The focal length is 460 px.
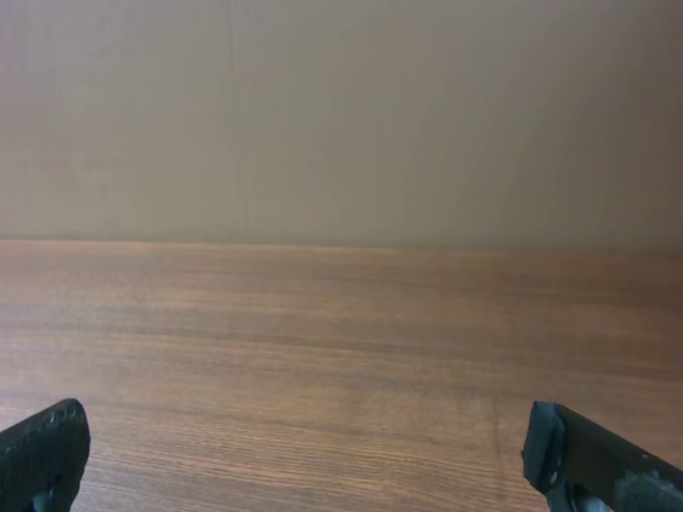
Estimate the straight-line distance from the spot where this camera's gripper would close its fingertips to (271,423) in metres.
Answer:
0.27

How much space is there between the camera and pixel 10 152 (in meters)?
0.65

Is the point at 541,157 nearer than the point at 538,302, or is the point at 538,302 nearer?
the point at 538,302

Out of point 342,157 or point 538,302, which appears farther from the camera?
point 342,157

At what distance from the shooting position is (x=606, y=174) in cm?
57.5

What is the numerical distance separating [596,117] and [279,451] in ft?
1.66

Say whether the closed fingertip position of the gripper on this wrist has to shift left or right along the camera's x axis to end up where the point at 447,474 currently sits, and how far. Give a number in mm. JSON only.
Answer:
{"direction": "right", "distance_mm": 74}

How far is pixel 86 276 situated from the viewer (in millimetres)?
574

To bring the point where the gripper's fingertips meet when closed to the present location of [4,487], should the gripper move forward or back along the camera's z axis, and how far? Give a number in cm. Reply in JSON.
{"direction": "back", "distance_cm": 2.8}

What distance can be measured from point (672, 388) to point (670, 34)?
0.38 meters

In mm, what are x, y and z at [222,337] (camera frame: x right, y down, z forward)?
(-117, 80, 446)

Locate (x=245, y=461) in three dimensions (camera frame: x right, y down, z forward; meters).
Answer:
(-0.066, 0.142, 0.314)

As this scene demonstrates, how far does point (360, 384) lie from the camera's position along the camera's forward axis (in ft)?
1.26

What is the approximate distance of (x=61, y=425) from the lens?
0.08 meters

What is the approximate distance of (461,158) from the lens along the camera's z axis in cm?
58.7

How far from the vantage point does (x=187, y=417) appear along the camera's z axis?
35.2cm

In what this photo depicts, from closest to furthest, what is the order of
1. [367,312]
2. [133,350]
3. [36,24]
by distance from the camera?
[133,350], [367,312], [36,24]

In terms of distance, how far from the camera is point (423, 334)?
44.4cm

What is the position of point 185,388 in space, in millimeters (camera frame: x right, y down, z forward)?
(-131, 112, 381)

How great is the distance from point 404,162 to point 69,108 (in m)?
0.47

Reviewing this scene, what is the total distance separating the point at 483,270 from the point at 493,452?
0.904ft

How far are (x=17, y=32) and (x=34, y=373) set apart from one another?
18.30 inches

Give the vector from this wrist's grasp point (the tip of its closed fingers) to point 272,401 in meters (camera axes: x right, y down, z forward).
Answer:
(-0.049, 0.082, 0.271)

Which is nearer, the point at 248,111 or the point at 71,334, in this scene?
the point at 71,334

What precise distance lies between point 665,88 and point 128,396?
0.64 m

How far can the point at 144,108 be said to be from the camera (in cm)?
60.5

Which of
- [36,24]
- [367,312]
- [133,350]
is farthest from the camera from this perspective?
[36,24]
